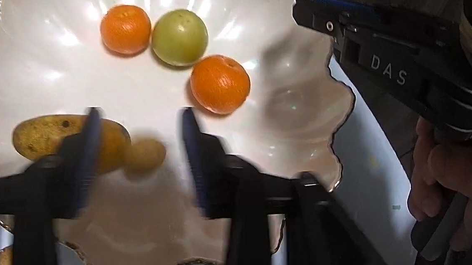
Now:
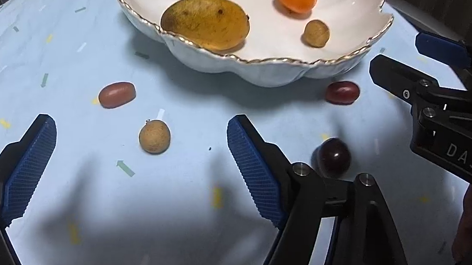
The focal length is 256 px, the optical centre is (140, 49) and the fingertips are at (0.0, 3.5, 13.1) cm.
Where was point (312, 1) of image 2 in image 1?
[239, 100]
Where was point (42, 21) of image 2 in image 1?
out of view
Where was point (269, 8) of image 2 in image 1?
[177, 95]
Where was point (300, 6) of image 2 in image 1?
[218, 109]
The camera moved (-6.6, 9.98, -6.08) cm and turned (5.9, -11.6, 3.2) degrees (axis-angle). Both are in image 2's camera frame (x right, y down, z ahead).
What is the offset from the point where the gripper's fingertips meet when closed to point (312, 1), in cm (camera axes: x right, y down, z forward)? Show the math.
Match in image 1: (239, 100)
Lens distortion: too large to triangulate
Depth by eye ~ 21.4 cm
Right of the camera ~ 17.5 cm
Down from the camera ~ -5.0 cm
From the fingertips = (right, down, depth) - fingertips = (17.5, -5.0, 21.4) - (0.0, 3.5, 13.1) = (17.5, -8.5, 8.3) cm
Between the fingers? no
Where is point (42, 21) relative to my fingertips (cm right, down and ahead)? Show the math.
Match in image 1: out of view, so can't triangulate
Depth by eye ~ 31.1 cm
Right of the camera ~ -12.6 cm
Down from the camera ~ -3.7 cm
From the fingertips = (right, down, depth) - fingertips = (-12.6, -3.7, 31.1) - (0.0, 3.5, 13.1) = (-12.6, -7.2, 18.0) cm
Between the fingers? no
